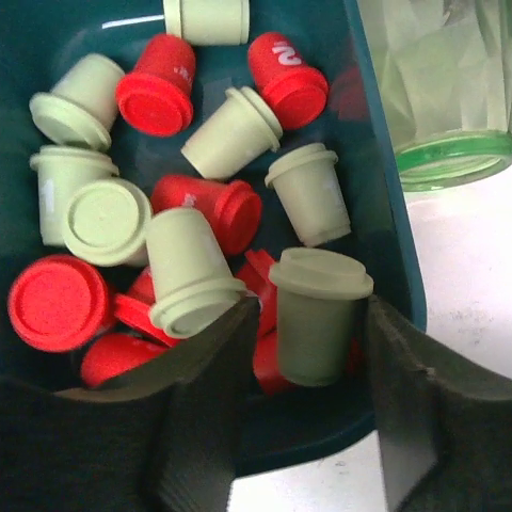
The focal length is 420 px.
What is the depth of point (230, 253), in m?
0.192
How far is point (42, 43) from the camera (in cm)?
21.1
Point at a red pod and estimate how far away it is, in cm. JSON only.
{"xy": [153, 95], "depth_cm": 19.4}
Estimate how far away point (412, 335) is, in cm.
10.4
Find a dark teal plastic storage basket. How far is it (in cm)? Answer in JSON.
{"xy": [22, 43], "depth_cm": 20.0}
